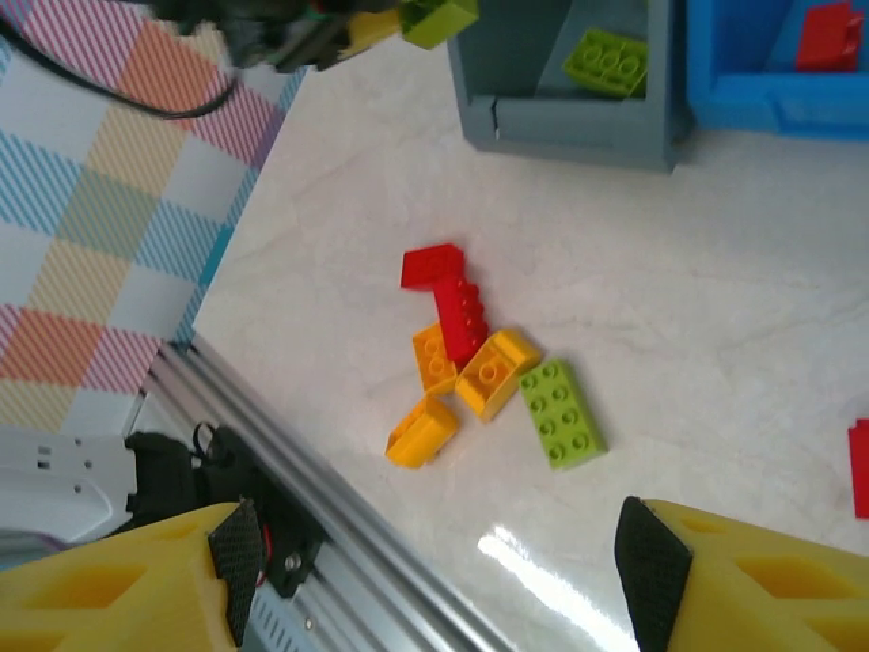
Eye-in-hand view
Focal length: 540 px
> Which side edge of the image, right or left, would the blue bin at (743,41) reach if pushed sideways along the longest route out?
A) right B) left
B)
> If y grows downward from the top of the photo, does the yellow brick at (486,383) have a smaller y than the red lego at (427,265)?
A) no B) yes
A)
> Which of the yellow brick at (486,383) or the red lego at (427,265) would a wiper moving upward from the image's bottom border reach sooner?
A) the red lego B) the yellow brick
B)
